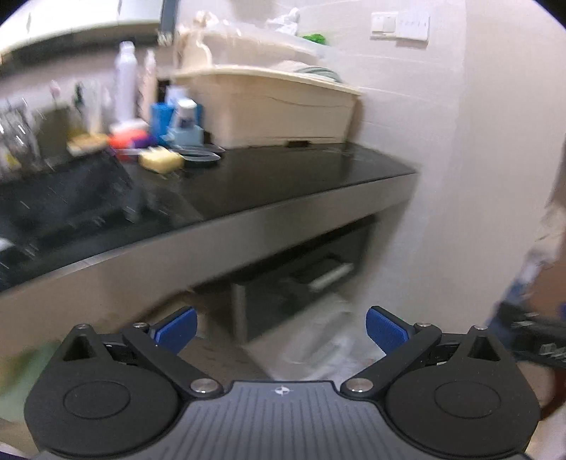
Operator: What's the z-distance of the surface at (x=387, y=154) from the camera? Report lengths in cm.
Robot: about 63.2 cm
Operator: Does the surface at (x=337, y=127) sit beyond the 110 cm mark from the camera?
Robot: no
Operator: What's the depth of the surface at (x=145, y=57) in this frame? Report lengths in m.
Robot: about 0.447 m
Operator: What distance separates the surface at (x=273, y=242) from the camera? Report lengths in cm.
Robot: about 32.0 cm
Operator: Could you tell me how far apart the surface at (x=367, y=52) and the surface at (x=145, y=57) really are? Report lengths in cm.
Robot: about 57.4 cm
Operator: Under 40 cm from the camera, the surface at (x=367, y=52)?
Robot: no
